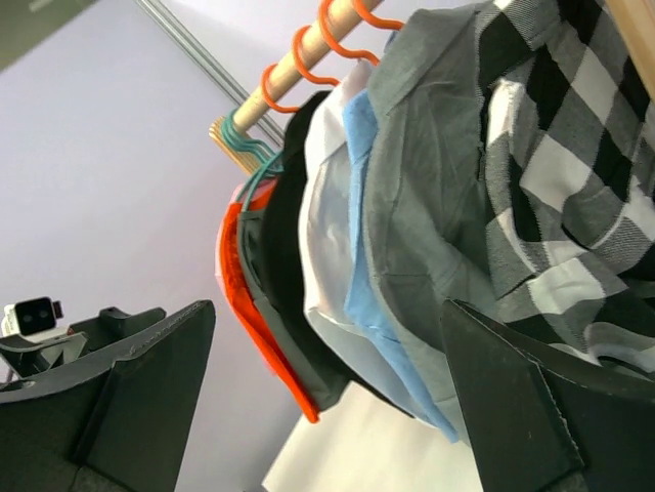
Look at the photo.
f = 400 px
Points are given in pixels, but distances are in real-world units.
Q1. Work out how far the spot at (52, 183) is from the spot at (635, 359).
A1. A string stretched from the spot at (52, 183) to the spot at (635, 359) would measure 936 mm.

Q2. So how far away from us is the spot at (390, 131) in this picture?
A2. From where the picture was taken, the spot at (390, 131) is about 305 mm away.

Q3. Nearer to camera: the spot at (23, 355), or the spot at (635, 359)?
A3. Comparing how far the spot at (23, 355) and the spot at (635, 359) are from the camera, the nearer is the spot at (635, 359).

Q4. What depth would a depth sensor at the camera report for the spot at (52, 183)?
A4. The estimated depth of the spot at (52, 183) from the camera is 783 mm.

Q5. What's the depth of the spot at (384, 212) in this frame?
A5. The camera is separated from the spot at (384, 212) by 300 mm.

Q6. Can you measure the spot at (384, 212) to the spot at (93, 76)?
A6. The distance from the spot at (384, 212) to the spot at (93, 76) is 832 mm.

